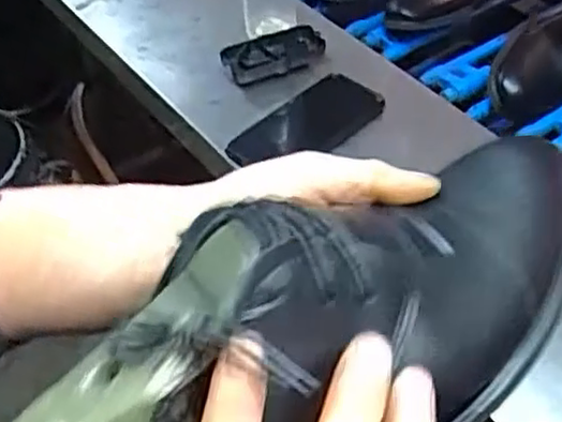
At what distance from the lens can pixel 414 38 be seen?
0.881 m

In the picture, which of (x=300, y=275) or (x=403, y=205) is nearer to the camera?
(x=300, y=275)

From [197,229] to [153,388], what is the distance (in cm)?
6.3

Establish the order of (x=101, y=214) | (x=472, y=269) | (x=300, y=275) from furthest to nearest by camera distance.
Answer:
(x=101, y=214) > (x=472, y=269) > (x=300, y=275)

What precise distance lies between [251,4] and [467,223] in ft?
1.901

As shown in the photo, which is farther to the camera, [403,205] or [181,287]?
[403,205]

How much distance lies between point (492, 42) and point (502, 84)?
0.325 ft

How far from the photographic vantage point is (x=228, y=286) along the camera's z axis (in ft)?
0.843

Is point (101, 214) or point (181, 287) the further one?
point (101, 214)

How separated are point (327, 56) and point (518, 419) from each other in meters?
0.468

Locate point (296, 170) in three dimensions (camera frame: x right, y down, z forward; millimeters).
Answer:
(8, -19, 343)

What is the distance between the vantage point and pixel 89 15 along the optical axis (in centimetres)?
91.2

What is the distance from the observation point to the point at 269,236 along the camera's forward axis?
262 millimetres

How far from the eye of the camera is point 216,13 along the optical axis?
89.0 cm

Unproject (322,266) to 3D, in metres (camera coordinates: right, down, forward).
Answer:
(0.016, 0.020, 0.268)

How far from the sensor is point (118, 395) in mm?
248

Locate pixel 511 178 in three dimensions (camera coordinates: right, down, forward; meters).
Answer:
(0.109, -0.016, 0.338)

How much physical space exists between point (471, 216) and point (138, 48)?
63.3 centimetres

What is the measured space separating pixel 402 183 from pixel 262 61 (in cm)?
49.9

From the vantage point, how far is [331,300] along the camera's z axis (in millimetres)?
269

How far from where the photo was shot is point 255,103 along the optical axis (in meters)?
0.779

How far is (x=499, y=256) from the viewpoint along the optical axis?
1.038 feet

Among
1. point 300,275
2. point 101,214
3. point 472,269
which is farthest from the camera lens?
point 101,214
